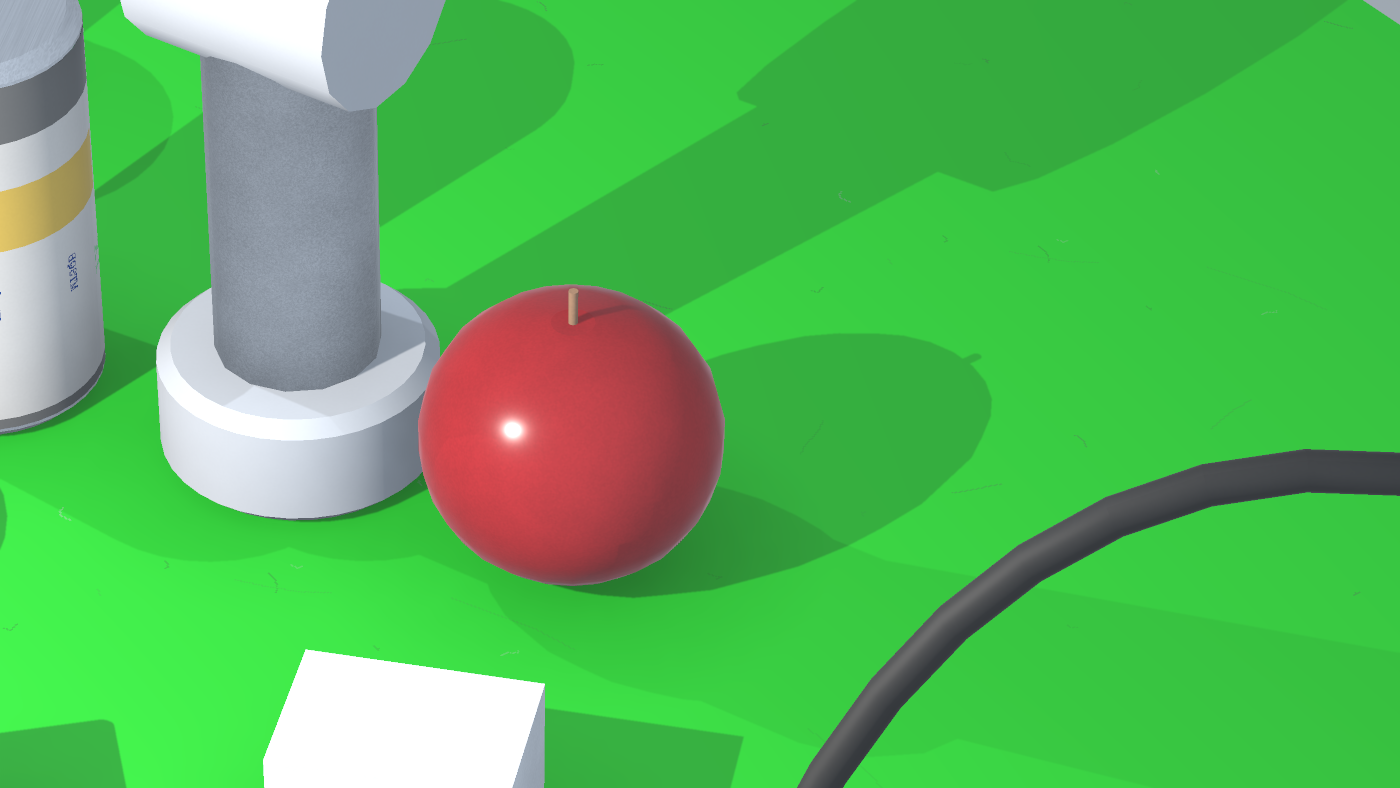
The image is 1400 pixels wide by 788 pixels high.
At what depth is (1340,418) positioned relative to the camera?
4.136 ft

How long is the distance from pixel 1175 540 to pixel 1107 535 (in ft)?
1.450

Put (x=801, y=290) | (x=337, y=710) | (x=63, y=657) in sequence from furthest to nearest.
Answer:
(x=801, y=290), (x=63, y=657), (x=337, y=710)

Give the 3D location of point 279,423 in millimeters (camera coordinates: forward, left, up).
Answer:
(1191, 112, -8)

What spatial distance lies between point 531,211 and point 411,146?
5.0 cm

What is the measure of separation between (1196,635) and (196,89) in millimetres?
379

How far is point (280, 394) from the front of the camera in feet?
3.934

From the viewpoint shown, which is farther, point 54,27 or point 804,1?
point 804,1

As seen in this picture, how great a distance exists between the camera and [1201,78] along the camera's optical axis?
1.395m

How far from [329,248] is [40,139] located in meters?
0.083

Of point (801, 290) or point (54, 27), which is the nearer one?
point (54, 27)

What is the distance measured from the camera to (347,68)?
1.124m

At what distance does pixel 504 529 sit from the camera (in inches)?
45.54

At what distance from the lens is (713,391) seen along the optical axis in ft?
3.855

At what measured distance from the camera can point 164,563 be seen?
3.925 feet

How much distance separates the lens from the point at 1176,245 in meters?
1.324

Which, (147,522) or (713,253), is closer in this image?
(147,522)

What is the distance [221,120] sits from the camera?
1.155 meters

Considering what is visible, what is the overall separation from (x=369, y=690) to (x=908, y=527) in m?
0.188

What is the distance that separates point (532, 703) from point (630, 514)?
0.258 ft

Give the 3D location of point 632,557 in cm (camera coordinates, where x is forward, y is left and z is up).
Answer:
(116.6, 1.8, -4.3)

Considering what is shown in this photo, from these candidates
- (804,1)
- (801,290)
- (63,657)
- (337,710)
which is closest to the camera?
(337,710)

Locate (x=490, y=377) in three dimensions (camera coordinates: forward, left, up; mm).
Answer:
(1153, 54, 4)
